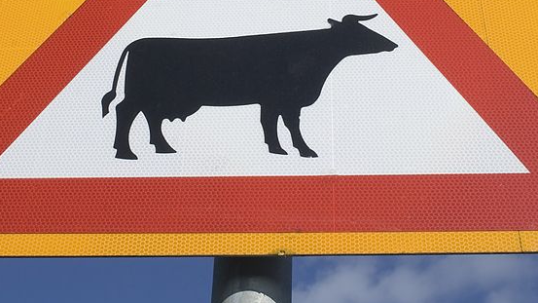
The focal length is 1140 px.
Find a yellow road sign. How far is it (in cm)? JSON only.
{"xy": [259, 56], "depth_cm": 103.8}
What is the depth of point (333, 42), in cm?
103.0
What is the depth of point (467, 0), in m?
1.06
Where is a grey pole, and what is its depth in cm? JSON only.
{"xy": [251, 290], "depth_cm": 93.7}
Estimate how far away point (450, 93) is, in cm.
100.6
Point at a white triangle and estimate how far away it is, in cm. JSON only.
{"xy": [267, 1], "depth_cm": 107.5}
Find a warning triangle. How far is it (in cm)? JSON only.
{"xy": [223, 158], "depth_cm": 98.8}
